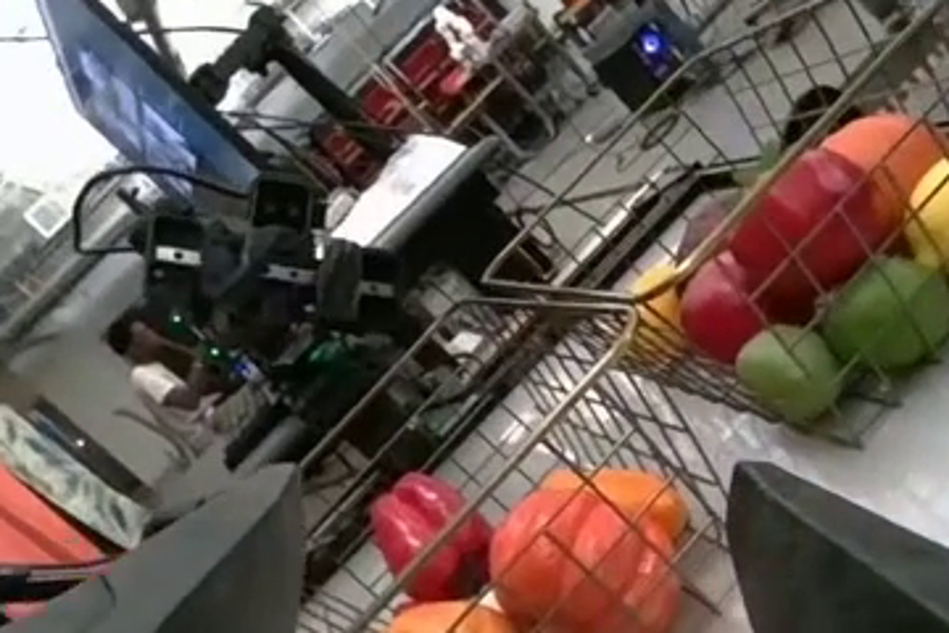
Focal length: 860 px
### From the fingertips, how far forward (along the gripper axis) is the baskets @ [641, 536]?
216 millimetres more.

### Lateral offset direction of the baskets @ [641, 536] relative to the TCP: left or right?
Looks like right.

